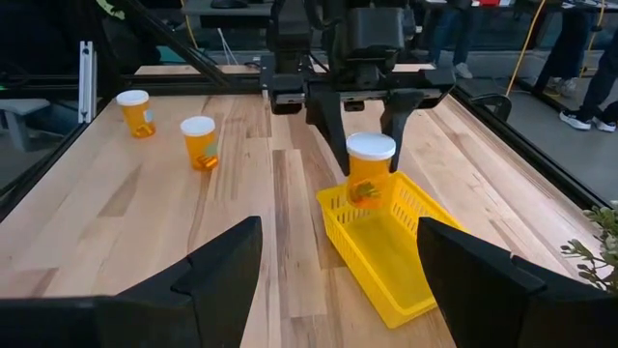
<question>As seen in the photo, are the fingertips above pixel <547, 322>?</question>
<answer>Yes.</answer>
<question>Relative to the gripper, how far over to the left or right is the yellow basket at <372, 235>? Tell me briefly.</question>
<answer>5.7 cm right, roughly.</answer>
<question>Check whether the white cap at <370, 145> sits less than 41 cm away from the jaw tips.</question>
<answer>yes</answer>
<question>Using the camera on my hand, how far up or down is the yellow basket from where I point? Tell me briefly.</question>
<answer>Around 13.9 cm down, I think.</answer>
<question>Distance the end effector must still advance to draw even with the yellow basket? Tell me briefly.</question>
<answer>The yellow basket: 22.4 cm.</answer>
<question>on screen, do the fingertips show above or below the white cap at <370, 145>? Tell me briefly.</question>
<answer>The fingertips appear below the white cap at <370, 145> in the frame.</answer>
